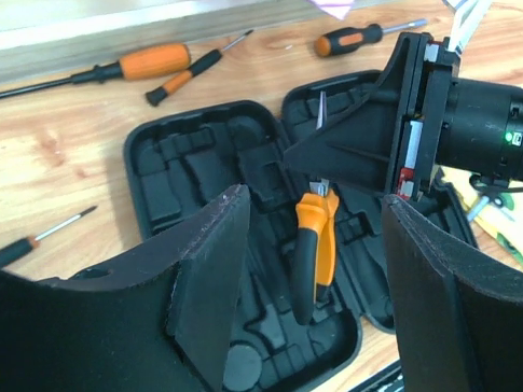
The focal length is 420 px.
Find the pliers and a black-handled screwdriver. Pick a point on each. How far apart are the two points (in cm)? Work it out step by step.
Pliers: at (315, 243), depth ≈ 28.7 cm
Black-handled screwdriver: at (18, 249), depth ≈ 30.4 cm
Difference in the image plane ≈ 21.7 cm
Depth difference = 30.4 − 28.7 = 1.7 cm
Distance = √(difference in the image plane² + depth difference²) = √(21.7² + 1.7²) = 21.8 cm
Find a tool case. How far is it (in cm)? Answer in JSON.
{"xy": [183, 157], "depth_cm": 37.2}
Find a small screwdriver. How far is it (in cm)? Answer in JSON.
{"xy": [203, 64], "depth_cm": 42.4}
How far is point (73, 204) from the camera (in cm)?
34.1
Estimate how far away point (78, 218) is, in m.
0.337
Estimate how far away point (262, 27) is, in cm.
47.9
